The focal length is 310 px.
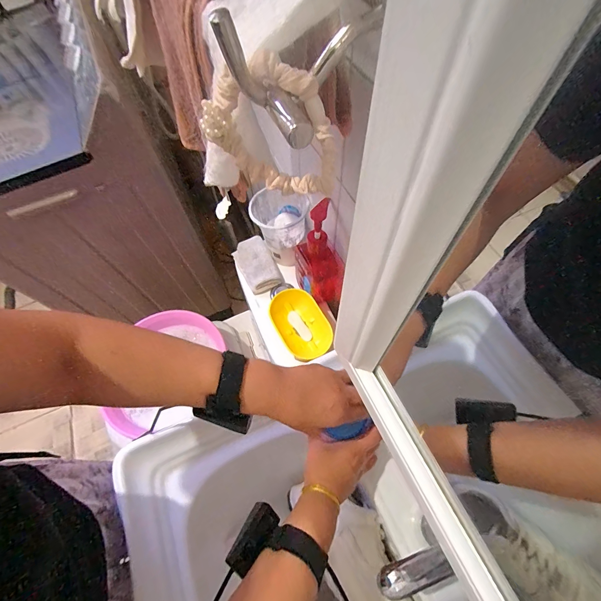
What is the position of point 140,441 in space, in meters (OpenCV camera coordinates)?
(-0.264, 0.233, 0.513)

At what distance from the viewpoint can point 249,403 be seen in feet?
1.103

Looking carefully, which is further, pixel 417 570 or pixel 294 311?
pixel 294 311

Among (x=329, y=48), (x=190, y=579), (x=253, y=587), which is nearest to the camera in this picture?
(x=329, y=48)

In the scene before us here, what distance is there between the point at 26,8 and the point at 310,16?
1750mm

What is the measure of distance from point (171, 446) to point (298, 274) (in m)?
0.397

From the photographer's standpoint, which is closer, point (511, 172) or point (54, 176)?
point (511, 172)

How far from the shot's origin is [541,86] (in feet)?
0.201

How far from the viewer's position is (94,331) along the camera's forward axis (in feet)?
1.003

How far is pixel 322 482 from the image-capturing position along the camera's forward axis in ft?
1.319

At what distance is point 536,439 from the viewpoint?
330 millimetres

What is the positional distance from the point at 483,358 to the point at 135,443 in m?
0.647

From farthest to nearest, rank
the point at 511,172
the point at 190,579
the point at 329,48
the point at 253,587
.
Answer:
the point at 190,579 > the point at 511,172 > the point at 253,587 > the point at 329,48

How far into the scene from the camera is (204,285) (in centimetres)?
129.7

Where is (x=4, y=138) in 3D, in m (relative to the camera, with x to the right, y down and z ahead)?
(-0.791, -0.435, 0.831)

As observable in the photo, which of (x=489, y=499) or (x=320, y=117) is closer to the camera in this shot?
(x=320, y=117)

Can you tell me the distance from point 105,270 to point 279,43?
3.342 feet

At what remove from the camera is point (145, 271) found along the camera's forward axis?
104.7 cm

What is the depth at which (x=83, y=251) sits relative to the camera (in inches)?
34.38

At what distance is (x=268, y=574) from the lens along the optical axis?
0.983 feet

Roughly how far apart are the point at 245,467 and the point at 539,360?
563 millimetres

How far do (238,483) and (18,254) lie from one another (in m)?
0.824

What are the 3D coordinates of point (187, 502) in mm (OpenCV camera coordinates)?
(-188, 336, 516)
